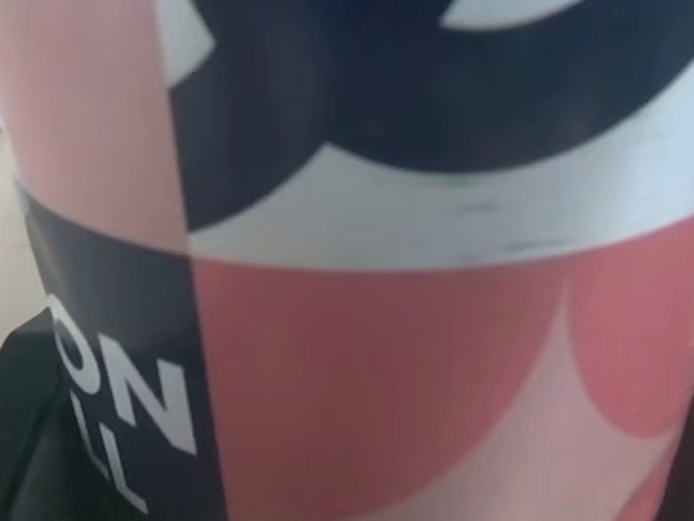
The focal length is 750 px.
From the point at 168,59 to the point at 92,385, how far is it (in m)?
0.026

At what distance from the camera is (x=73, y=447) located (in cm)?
6.5

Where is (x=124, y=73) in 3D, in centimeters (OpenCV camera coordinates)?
(-1.4, -1.2, 4.8)

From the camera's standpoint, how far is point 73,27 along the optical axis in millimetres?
48

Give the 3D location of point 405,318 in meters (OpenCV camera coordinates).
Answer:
(0.004, 0.004, 0.052)

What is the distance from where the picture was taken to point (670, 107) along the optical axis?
0.049m

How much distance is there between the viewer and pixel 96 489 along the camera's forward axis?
0.068 metres

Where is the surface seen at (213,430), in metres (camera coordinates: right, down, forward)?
(-0.010, 0.013, 0.055)

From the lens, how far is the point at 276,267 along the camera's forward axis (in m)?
0.051

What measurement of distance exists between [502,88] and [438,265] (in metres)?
0.012

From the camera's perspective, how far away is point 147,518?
0.059m

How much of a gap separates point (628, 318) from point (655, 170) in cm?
1.1

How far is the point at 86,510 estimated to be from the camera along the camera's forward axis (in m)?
0.067

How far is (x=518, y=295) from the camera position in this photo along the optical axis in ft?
0.170

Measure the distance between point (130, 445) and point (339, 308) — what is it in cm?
2.1

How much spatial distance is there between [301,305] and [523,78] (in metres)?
0.020

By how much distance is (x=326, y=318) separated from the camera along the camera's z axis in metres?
0.052
